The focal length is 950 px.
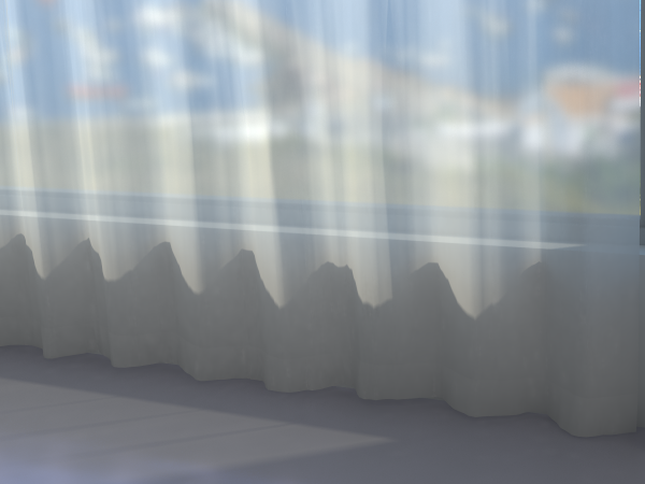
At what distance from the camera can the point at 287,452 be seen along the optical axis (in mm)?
2677

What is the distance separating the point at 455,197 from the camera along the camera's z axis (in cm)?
266

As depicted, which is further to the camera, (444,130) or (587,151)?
(444,130)

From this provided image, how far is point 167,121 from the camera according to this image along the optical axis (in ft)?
10.2

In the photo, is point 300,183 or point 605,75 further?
point 300,183

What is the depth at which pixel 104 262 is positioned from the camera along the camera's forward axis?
10.9ft

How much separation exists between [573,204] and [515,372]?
54 cm

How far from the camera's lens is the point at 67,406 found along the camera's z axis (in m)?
3.12

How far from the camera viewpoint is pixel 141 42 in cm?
311

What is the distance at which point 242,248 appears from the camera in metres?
3.12

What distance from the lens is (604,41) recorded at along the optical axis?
2351mm

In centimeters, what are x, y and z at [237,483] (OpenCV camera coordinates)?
(-22, 62, 252)

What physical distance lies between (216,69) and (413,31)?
67 centimetres

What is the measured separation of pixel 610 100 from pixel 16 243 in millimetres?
2233

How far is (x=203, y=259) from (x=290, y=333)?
14.9 inches

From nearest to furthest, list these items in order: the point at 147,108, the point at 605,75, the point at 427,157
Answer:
1. the point at 605,75
2. the point at 427,157
3. the point at 147,108

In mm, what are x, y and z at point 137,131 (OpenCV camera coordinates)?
(-607, -364, 3184)

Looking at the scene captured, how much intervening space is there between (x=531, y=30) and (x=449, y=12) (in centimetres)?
23

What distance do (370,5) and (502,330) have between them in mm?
990

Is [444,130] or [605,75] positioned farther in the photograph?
[444,130]

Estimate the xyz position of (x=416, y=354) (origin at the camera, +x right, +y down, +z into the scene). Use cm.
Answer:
(28, 34, 288)

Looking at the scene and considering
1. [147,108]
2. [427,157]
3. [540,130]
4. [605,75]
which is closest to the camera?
[605,75]

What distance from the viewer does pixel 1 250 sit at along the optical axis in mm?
3595
